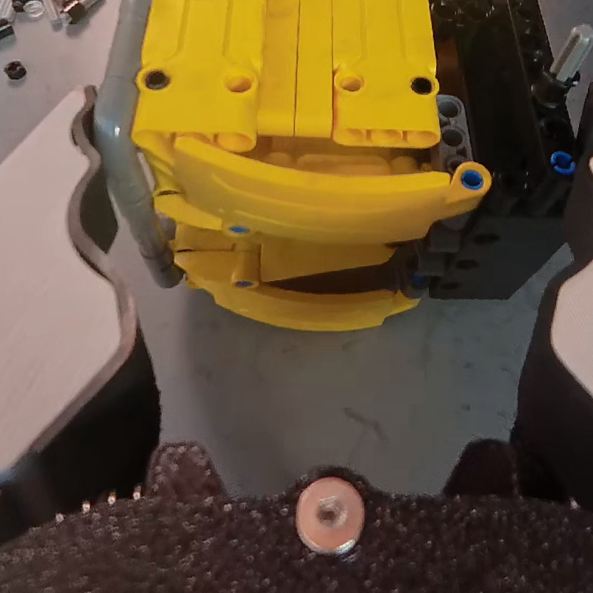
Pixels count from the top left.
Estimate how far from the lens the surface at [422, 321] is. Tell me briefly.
Approximately 19 cm.
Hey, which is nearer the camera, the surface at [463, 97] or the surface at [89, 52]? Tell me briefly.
The surface at [463, 97] is in front.
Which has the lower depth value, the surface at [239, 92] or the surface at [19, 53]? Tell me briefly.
The surface at [239, 92] is nearer.
